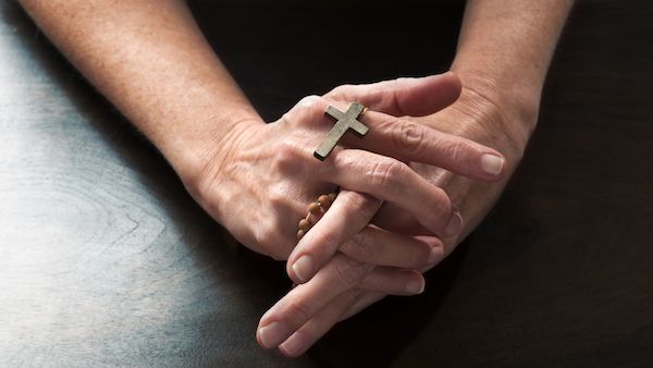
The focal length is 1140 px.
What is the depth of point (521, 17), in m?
0.675
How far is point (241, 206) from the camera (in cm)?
61.6
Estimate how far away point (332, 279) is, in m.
0.584
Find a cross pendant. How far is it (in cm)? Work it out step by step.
Location: (341, 127)
Edge pixels: (316, 157), (361, 103)
Span in pixels = √((361 − 316)² + (157 − 103)²) = 70 px
Actual span ≈ 3.6 cm
Distance from the camera = focal length × actual span ÷ span in pixels = 1140 × 3.6 ÷ 70 = 58.6 cm
